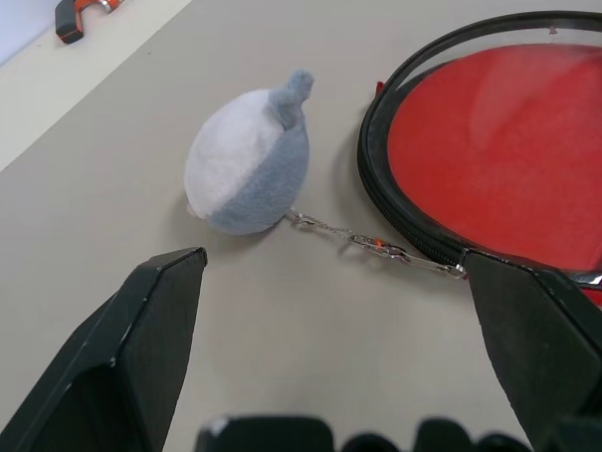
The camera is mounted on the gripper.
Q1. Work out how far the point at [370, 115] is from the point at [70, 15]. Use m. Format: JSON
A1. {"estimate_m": 0.502}

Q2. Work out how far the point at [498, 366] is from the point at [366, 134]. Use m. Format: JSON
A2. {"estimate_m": 0.179}

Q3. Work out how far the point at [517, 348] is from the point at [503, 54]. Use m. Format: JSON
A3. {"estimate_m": 0.238}

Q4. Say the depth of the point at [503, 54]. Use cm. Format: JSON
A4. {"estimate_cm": 25.3}

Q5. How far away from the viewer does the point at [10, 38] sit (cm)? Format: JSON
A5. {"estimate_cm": 55.8}

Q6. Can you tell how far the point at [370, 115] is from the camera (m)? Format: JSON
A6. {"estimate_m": 0.249}

